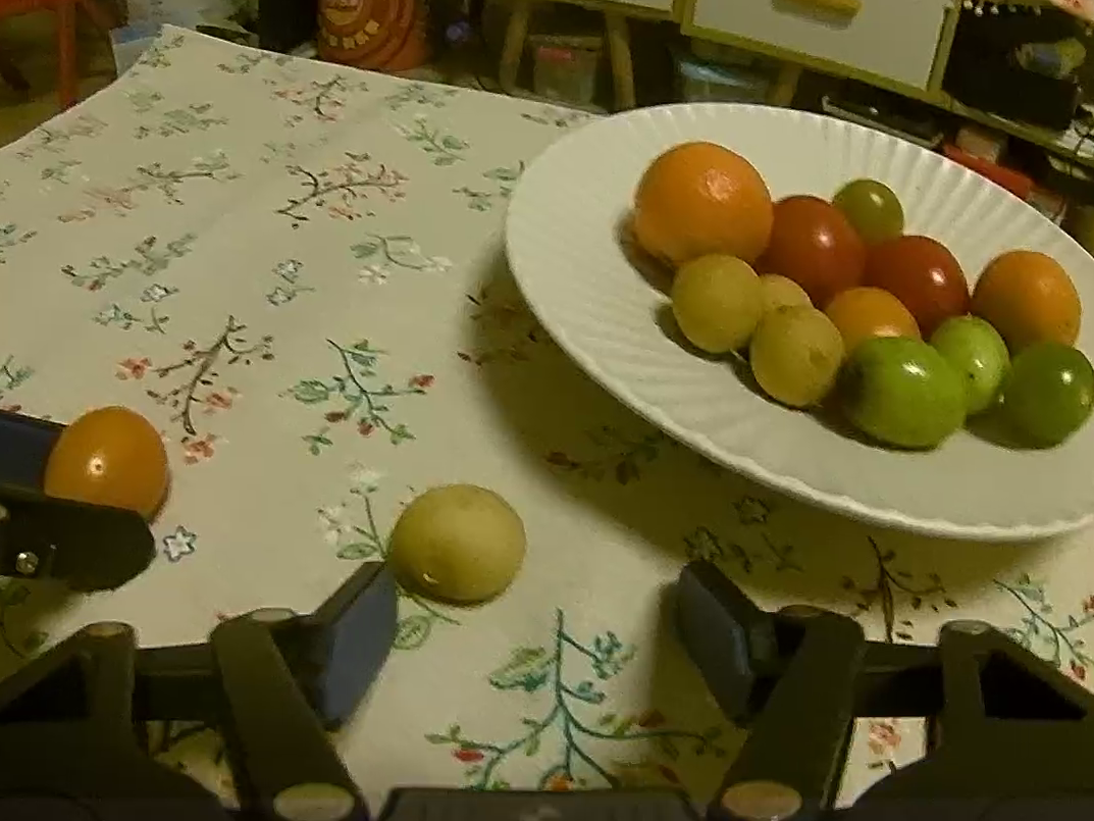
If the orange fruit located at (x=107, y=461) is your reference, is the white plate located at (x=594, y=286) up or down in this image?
up
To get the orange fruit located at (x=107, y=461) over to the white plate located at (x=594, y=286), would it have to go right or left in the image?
right
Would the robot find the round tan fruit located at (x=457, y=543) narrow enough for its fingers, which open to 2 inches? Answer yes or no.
yes
